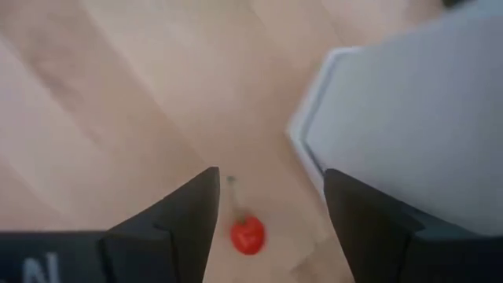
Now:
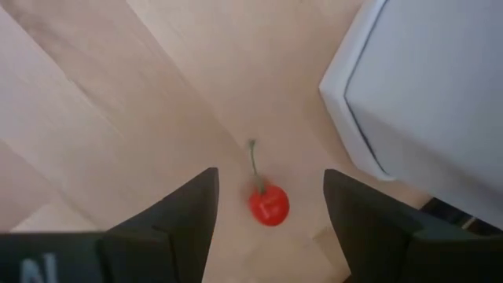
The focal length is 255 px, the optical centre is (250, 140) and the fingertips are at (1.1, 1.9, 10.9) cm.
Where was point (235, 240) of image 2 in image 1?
[216, 268]
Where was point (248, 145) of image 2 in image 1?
[228, 180]
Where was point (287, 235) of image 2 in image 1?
[264, 264]
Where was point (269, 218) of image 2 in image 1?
[248, 247]
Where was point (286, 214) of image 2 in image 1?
[263, 243]
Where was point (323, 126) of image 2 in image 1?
[293, 163]
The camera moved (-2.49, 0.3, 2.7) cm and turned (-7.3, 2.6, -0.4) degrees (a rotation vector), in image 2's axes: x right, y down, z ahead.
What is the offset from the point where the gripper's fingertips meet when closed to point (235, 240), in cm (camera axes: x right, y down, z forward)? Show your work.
In image 1: (216, 268)
Lens distortion: small
Corrected for the turn = (216, 268) rotated by (7.3, -2.6, 0.4) degrees = (206, 230)
Parallax in x = 206 − 235 = -29 px
Pixels from centre = 206 − 250 = -44 px
Depth = (focal length × move right − pixels from centre × move ahead) ÷ parallax = (255 × (-2.49) − (-44) × 2.7) ÷ (-29) = (-634.95 − (-118.8)) ÷ (-29) = -516.15 ÷ (-29) = 17.8 cm
Right of the camera = (x − centre x) × depth ÷ focal length = (235 − 250) × 17.8 ÷ 255 = -1.0 cm
Down from the camera = (y − centre y) × depth ÷ focal length = (240 − 140) × 17.8 ÷ 255 = 7.0 cm
Offset = (right, down, depth) − fingertips = (-1.0, 7.0, 17.8) − (1.1, 1.9, 10.9) = (-2.1, 5.1, 6.9) cm
Would closing now pinch that exact spot? no
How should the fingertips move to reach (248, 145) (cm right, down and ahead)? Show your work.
In image 1: (228, 180)
Lens distortion: small
Corrected for the turn = (228, 180) rotated by (7.3, -2.6, 0.4) degrees = (216, 147)
Parallax in x = 216 − 248 = -32 px
Pixels from centre = 216 − 250 = -34 px
Depth = (focal length × move right − pixels from centre × move ahead) ÷ parallax = (255 × (-2.49) − (-34) × 2.7) ÷ (-32) = (-634.95 − (-91.8)) ÷ (-32) = -543.15 ÷ (-32) = 17.0 cm
Right of the camera = (x − centre x) × depth ÷ focal length = (248 − 250) × 17.0 ÷ 255 = -0.1 cm
Down from the camera = (y − centre y) × depth ÷ focal length = (145 − 140) × 17.0 ÷ 255 = 0.3 cm
Offset = (right, down, depth) − fingertips = (-0.1, 0.3, 17.0) − (1.1, 1.9, 10.9) = (-1.2, -1.6, 6.1) cm
Would closing now pinch that exact spot? no
